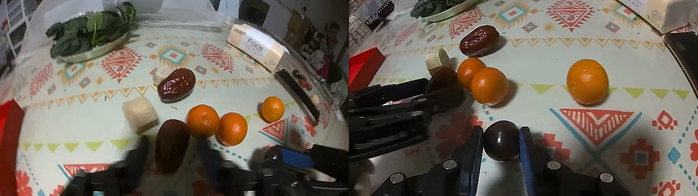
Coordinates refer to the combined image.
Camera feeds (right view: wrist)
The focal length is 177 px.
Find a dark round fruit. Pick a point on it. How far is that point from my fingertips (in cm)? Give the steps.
Where the fingertips would meet: pixel (500, 133), depth ≈ 12.9 cm
Dark round fruit: pixel (502, 141), depth ≈ 10.9 cm
Forward = object depth - fingertip depth = 10.9 - 12.9 = -2.0 cm
Right of the fingertips ≈ 0.1 cm
Down from the fingertips ≈ -0.1 cm
Straight-line distance = sqrt(forward^2 + right^2 + down^2) = sqrt((-2.0)^2 + 0.1^2 + (-0.1)^2) = 2.0 cm
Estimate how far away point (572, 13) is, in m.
0.224
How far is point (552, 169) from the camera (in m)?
0.073
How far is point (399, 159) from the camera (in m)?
0.162
